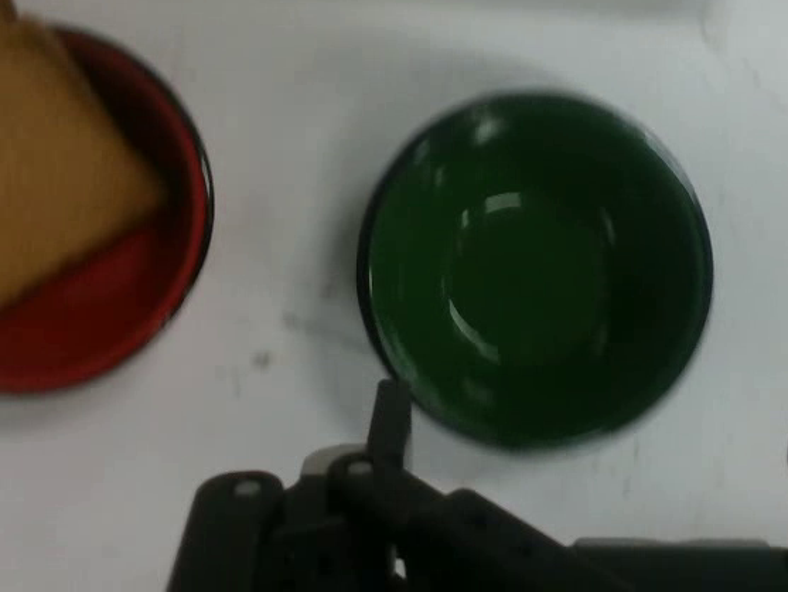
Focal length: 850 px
(1) I'm wondering whether the green bowl at pixel x=535, y=265 is less wide than 8 centimeters. Write 1 for yes and 0 for no.
Solution: 0
(2) Can you tell how far the green bowl at pixel x=535, y=265 is from the camera, in centimetres? Round it. Leave out the unit.
Solution: 43
